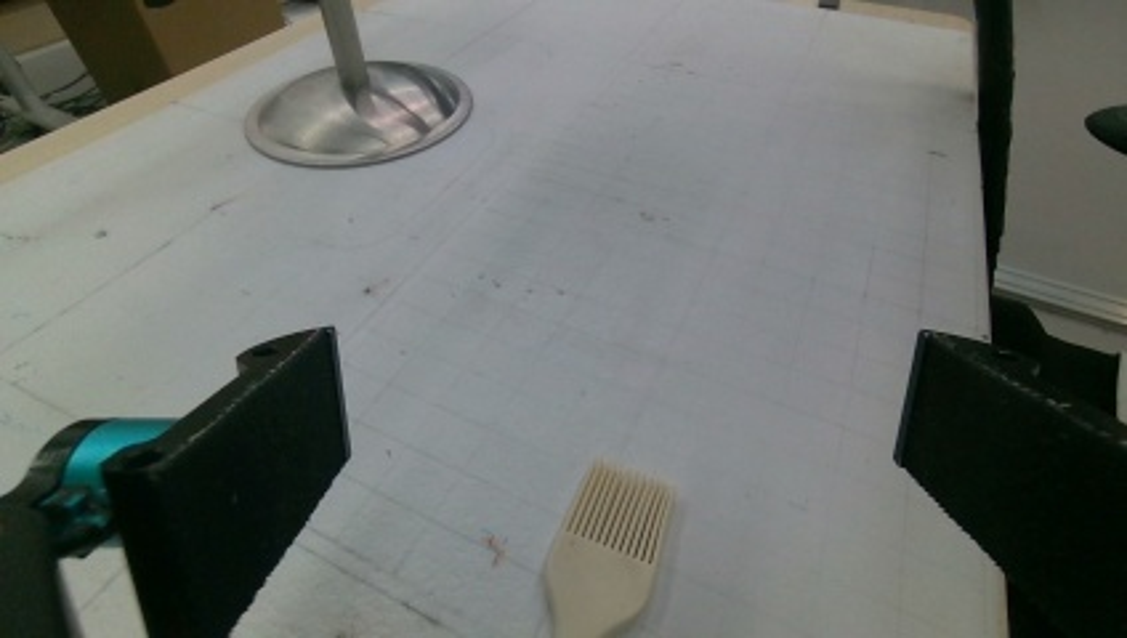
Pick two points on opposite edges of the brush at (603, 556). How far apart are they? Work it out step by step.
True size ≈ 3.3 cm
Endpoints: (553, 541), (657, 573)
Apparent size = √((657 - 553)² + (573 - 541)²) = 109 px
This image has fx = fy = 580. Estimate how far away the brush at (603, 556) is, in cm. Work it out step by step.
Distance = focal length × true size / apparent size = 580 × 3.3 / 109 = 17.6 cm
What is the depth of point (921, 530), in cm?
18.9
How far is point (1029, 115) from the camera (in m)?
1.66
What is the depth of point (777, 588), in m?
0.18
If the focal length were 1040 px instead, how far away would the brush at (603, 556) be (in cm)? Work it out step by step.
Distance = focal length × true size / apparent size = 1040 × 3.3 / 109 = 31.5 cm
